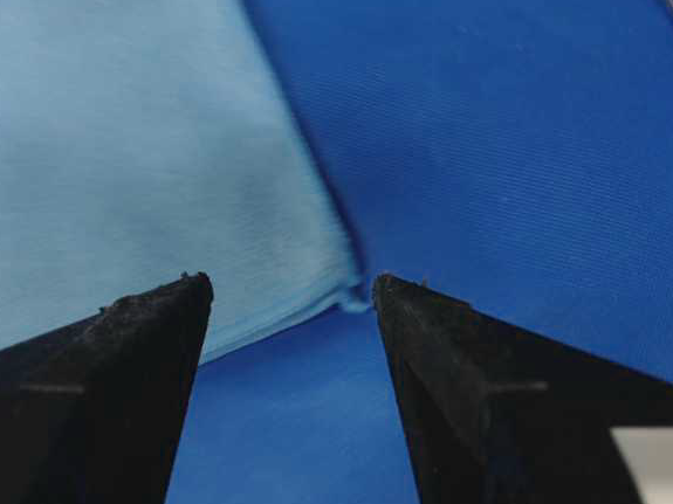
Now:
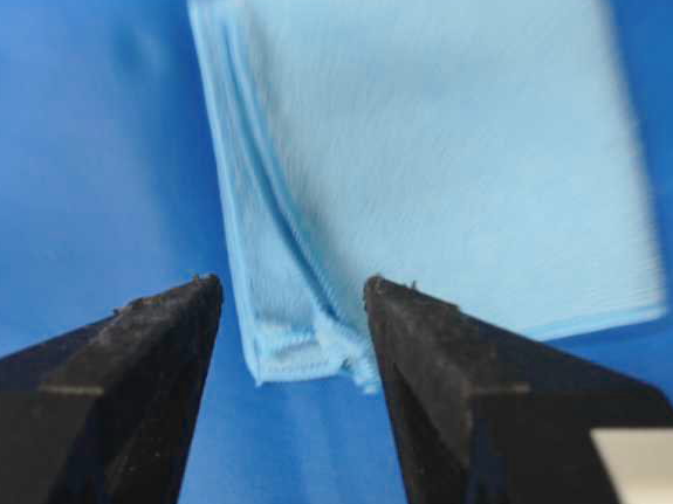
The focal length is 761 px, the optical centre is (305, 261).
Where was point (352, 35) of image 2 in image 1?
out of view
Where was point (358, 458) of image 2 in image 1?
out of view
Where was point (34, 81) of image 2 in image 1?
out of view
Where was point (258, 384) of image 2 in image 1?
out of view
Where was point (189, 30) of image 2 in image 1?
out of view
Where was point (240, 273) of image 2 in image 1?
out of view
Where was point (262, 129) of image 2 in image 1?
out of view
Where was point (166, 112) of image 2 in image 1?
out of view
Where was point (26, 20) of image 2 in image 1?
out of view
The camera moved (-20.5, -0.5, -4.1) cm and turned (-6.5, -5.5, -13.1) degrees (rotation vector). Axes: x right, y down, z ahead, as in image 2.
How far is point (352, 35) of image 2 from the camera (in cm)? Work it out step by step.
Match in image 1: out of view, so can't triangulate
Depth ≈ 27.9 cm
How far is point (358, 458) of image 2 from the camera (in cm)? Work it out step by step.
Match in image 1: out of view, so can't triangulate
Depth ≈ 27.7 cm
